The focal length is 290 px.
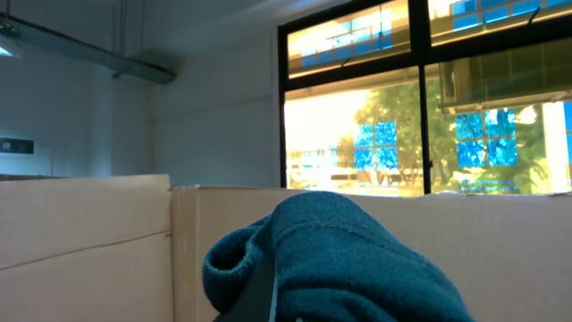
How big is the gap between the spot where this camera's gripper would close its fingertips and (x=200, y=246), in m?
0.632

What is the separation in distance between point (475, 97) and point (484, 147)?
14.57 inches

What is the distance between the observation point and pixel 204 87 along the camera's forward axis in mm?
3169

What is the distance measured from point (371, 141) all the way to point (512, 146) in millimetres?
976

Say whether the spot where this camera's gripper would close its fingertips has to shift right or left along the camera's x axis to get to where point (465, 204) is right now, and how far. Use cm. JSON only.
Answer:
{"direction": "right", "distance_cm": 26.3}

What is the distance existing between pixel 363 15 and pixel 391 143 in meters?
1.083

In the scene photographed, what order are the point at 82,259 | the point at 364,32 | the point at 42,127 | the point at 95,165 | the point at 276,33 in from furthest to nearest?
the point at 95,165 → the point at 42,127 → the point at 276,33 → the point at 364,32 → the point at 82,259

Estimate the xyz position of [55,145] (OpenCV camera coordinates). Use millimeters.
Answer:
(-2433, -172, 3024)

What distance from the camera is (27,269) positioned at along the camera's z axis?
1.627ft

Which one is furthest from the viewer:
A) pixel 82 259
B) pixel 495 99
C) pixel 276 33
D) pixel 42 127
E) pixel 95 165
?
pixel 95 165

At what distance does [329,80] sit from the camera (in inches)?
100.46

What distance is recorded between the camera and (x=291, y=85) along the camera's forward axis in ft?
8.928

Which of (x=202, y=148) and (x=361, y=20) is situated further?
(x=202, y=148)

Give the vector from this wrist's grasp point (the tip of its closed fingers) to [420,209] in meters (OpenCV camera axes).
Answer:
(0.209, 0.041, 0.355)

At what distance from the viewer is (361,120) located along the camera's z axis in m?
2.486

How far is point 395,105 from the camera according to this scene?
235.3 centimetres

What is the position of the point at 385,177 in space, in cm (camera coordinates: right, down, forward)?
(81.7, 13.1, 240.6)

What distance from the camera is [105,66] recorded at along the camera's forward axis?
3252 mm

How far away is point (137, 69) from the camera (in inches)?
129.97

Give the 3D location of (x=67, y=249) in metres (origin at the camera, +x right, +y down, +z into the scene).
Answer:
(-0.416, 0.165, 0.544)

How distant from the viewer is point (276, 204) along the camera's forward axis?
57.5cm

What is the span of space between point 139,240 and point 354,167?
2084mm

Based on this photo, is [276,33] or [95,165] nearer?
[276,33]

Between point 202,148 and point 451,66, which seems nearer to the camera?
point 451,66

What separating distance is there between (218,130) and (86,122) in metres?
1.529

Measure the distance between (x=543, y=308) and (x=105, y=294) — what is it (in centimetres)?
75.5

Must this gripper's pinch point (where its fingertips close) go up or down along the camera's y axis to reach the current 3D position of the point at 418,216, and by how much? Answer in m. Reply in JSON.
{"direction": "down", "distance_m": 0.051}
